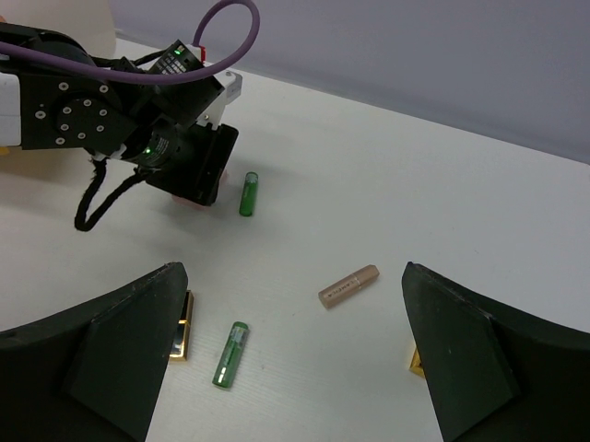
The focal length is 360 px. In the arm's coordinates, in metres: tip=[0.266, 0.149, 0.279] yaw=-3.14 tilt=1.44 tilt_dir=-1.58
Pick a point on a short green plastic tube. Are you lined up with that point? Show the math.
Short green plastic tube: pixel (230, 354)
Where the gripper would land, going straight down: (279, 385)
Offset right in the image ≈ -0.052 m
Offset up in the image ≈ 0.028 m
Image right, in the arm's axes = (cos(yaw), sin(yaw)) = (cos(-3.14), sin(-3.14)) = (-1.000, -0.002)
Image up, in the arm's axes = (-sin(yaw), cos(yaw)) = (0.002, -1.000)
Move = offset right × image right + offset up × image up = -0.052 × (-1.000, -0.002) + 0.028 × (0.002, -1.000) = (0.052, -0.028) m
New position = tip + move = (0.266, 0.149) + (0.052, -0.028) = (0.318, 0.121) m
Distance to move = √(0.052² + (-0.028)²) = 0.059 m
Lined up (within 0.02 m)? 0.059 ≥ 0.02, so no
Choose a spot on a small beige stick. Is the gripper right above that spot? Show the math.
Small beige stick: pixel (348, 286)
Where the gripper would land, going straight down: (279, 385)
Offset right in the image ≈ 0.081 m
Offset up in the image ≈ 0.109 m
Image right, in the arm's axes = (cos(yaw), sin(yaw)) = (cos(-3.14), sin(-3.14)) = (-1.000, -0.002)
Image up, in the arm's axes = (-sin(yaw), cos(yaw)) = (0.002, -1.000)
Move = offset right × image right + offset up × image up = 0.081 × (-1.000, -0.002) + 0.109 × (0.002, -1.000) = (-0.081, -0.109) m
New position = tip + move = (0.266, 0.149) + (-0.081, -0.109) = (0.185, 0.040) m
Distance to move = √((-0.081)² + (-0.109)²) = 0.136 m
Lined up (within 0.02 m)? 0.136 ≥ 0.02, so no
